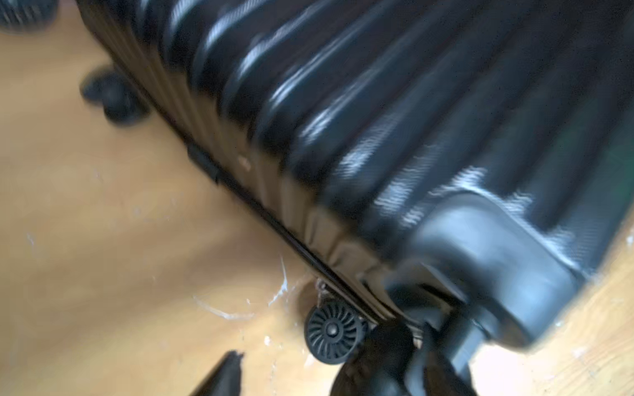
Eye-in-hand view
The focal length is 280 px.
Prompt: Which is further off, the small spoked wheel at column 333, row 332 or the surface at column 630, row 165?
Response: The more distant is the small spoked wheel at column 333, row 332.

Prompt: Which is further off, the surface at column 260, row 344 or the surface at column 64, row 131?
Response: The more distant is the surface at column 64, row 131.

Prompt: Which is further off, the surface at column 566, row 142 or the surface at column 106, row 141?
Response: The more distant is the surface at column 106, row 141.

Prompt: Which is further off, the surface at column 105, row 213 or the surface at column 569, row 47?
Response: The more distant is the surface at column 105, row 213.

